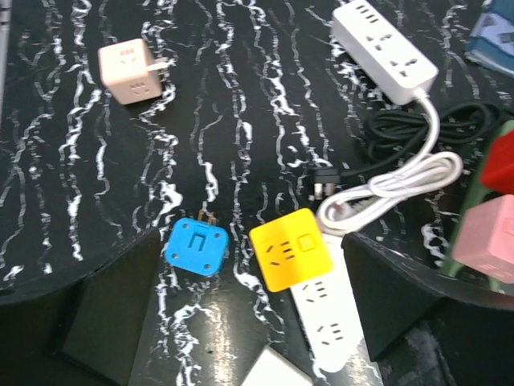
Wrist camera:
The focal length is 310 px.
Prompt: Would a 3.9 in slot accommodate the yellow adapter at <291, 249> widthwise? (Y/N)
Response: Y

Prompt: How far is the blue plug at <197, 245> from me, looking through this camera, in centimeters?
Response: 35.3 cm

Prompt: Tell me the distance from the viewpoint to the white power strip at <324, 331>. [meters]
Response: 0.304 m

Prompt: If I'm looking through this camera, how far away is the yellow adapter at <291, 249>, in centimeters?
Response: 27.2 cm

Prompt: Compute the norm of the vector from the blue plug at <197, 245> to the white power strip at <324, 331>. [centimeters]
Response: 16.2 cm

